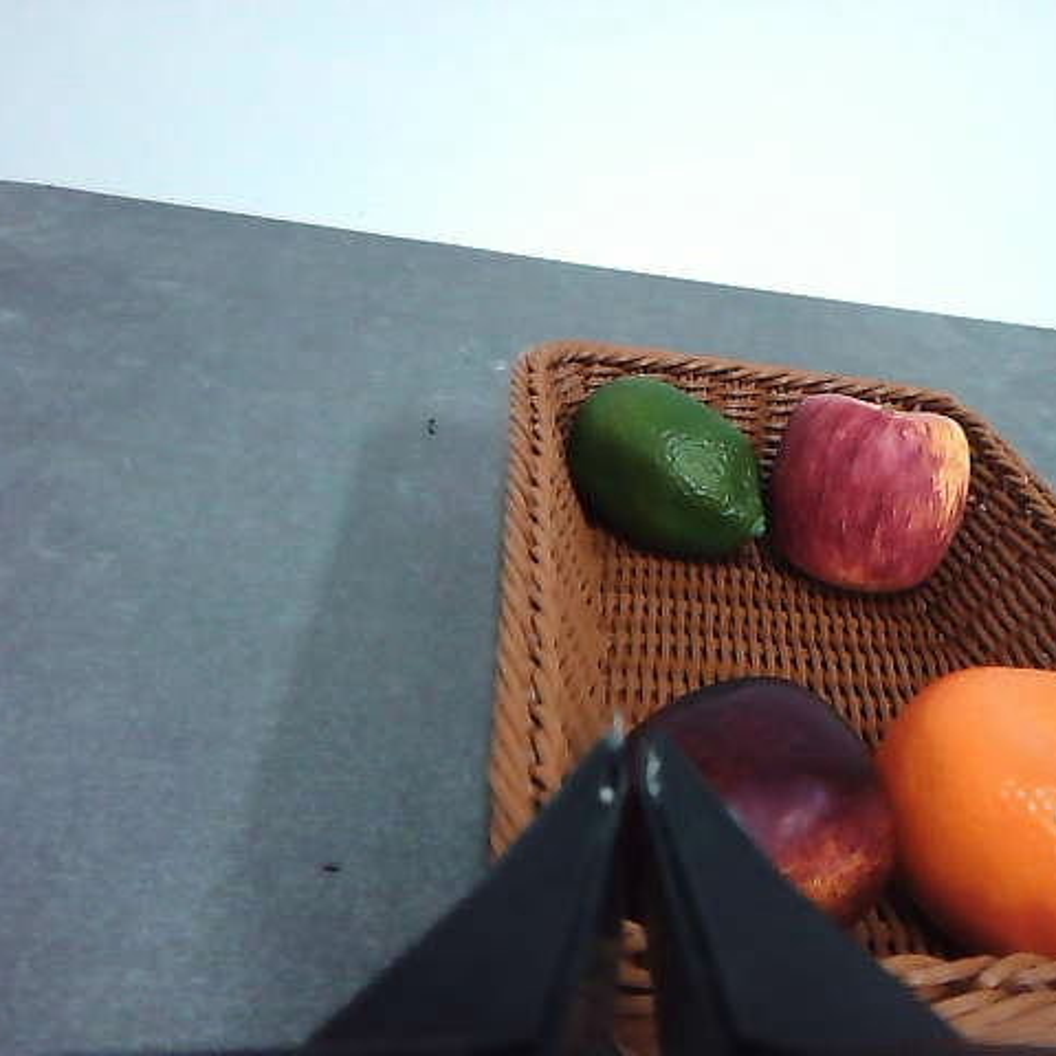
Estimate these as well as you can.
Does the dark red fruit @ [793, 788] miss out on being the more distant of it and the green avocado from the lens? yes
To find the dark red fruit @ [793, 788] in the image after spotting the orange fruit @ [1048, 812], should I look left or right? left
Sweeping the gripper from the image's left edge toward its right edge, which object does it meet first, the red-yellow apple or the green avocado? the green avocado
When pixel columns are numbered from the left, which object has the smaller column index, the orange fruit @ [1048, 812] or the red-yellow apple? the red-yellow apple
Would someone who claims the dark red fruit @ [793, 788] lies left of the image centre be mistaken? yes
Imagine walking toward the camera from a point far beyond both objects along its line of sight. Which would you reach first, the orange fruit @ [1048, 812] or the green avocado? the green avocado
